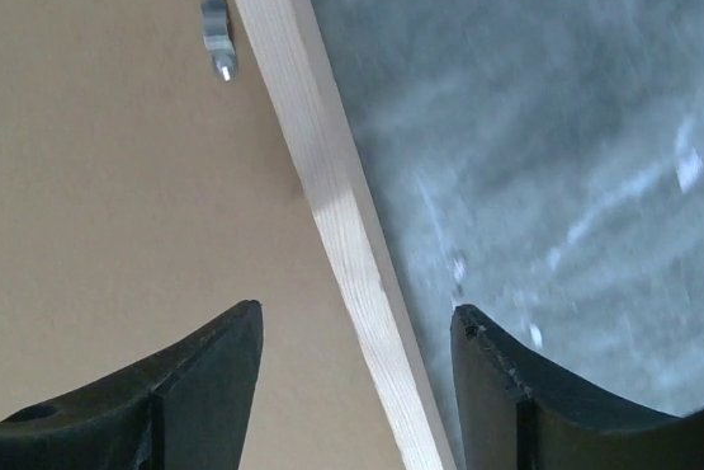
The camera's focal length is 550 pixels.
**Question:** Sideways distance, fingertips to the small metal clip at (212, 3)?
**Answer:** Probably 1.6 inches to the left.

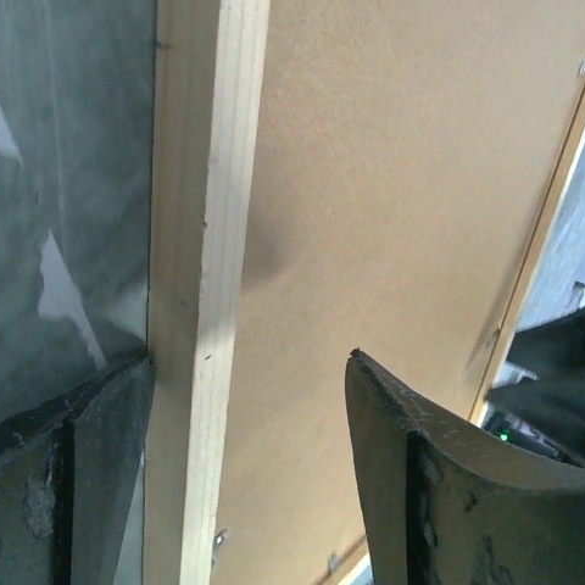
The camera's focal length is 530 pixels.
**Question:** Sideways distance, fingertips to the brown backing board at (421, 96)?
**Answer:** Probably 2.5 inches to the right.

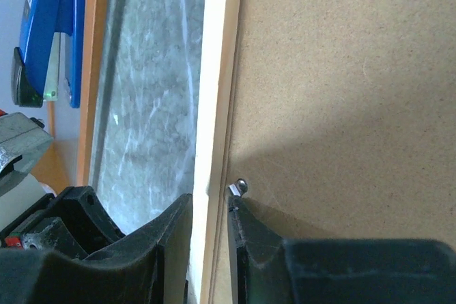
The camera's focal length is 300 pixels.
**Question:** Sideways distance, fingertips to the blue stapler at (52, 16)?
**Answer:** Probably 5.3 inches to the left.

